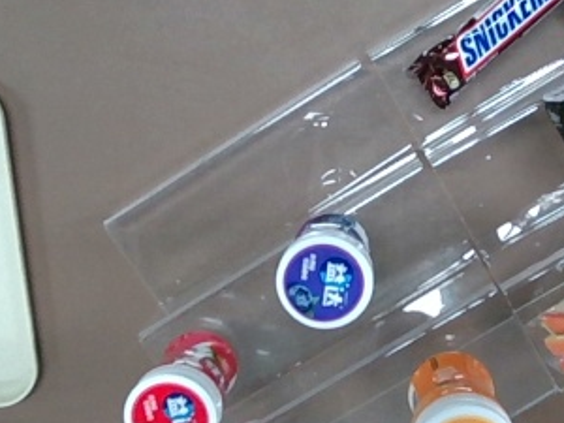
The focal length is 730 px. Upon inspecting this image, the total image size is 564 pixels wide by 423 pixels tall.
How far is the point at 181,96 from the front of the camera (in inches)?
22.65

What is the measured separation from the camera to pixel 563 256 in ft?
1.76

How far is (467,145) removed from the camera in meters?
0.55

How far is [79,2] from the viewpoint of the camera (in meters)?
0.57

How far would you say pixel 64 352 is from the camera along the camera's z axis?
624 mm

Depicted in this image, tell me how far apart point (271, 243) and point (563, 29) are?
0.914 feet

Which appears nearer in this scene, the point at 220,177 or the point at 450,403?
the point at 450,403

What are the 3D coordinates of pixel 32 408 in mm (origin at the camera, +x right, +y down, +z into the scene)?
(-205, 165, 635)

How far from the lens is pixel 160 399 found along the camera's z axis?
434 mm

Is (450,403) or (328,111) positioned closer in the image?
(450,403)

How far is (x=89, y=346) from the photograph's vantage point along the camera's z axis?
620 mm

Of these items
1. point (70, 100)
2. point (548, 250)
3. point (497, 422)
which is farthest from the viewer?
point (70, 100)

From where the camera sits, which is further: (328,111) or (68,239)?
(68,239)

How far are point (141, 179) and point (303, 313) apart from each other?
9.04 inches

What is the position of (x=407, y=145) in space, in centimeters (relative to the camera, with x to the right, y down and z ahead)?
(9.7, -5.1, 55.5)

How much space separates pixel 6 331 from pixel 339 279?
0.34 m

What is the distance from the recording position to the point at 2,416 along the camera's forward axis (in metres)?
0.64

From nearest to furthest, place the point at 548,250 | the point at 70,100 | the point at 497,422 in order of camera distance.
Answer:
the point at 497,422 < the point at 548,250 < the point at 70,100

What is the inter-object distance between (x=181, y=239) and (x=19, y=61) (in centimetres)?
18.2

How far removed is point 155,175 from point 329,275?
229 millimetres

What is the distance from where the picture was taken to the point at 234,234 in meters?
0.59

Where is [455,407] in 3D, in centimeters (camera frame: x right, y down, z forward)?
(8.6, 9.8, 35.2)

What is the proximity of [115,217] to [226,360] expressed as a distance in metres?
0.17
